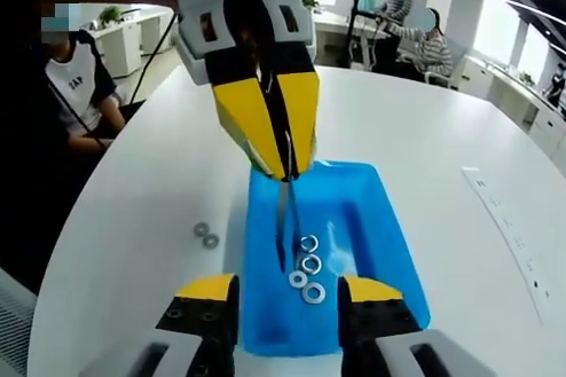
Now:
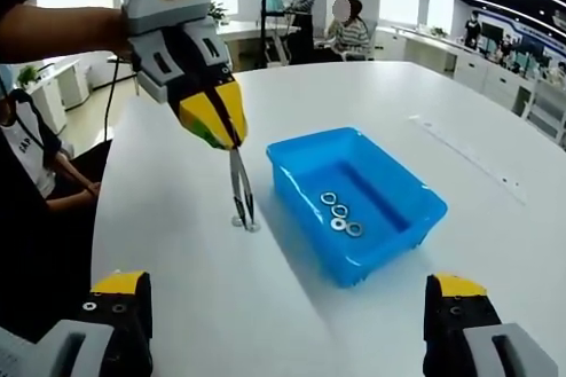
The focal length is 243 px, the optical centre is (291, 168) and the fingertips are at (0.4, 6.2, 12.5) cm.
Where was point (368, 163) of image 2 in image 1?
[373, 214]
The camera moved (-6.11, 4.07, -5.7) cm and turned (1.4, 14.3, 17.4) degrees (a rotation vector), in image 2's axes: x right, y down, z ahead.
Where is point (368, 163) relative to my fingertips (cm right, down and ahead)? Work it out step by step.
In image 1: (373, 214)
Lens distortion: small
With the camera's turn undone = (373, 214) rotated by (-1.4, -14.3, -17.4) degrees = (321, 201)
Disparity in x = 321 - 368 = -47 px
Pixels from centre = 321 - 291 = 30 px
Depth = (focal length × move right - pixels from centre × move ahead) / disparity = (243 × (-6.11) - 30 × (-5.7)) / (-47) = (-1484.73 - (-171)) / (-47) = -1313.73 / (-47) = 28.0 cm
Right of the camera ≈ 9.2 cm
Down from the camera ≈ -0.7 cm
Offset = (right, down, depth) - fingertips = (9.2, -0.7, 28.0) - (0.4, 6.2, 12.5) = (8.8, -6.9, 15.5) cm
Would closing now pinch that exact spot? no
